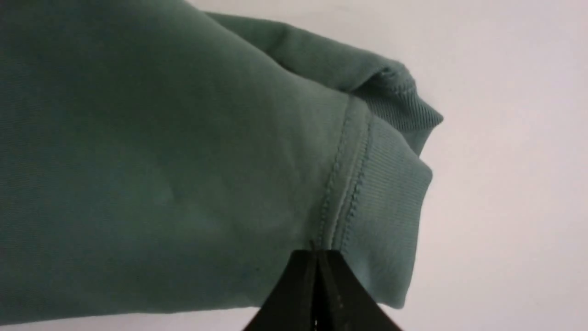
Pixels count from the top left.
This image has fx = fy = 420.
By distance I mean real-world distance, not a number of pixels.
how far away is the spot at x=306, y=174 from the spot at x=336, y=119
As the crow flies, the spot at x=336, y=119 to the spot at x=306, y=174 is 2.1 centimeters.
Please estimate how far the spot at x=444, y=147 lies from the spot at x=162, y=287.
The spot at x=444, y=147 and the spot at x=162, y=287 are 12.5 centimeters apart.
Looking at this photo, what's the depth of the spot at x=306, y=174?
The estimated depth of the spot at x=306, y=174 from the camera is 13.8 centimeters.
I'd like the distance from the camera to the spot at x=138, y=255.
The distance from the camera to the spot at x=138, y=255 is 15.7 centimeters.
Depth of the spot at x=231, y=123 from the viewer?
The distance between the lens and the spot at x=231, y=123 is 13.6 centimeters.
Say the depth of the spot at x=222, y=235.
Seen from the camera, the spot at x=222, y=235 lies at a depth of 15.3 centimeters.
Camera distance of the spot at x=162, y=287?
Seen from the camera, the spot at x=162, y=287 lies at a depth of 16.5 centimeters.
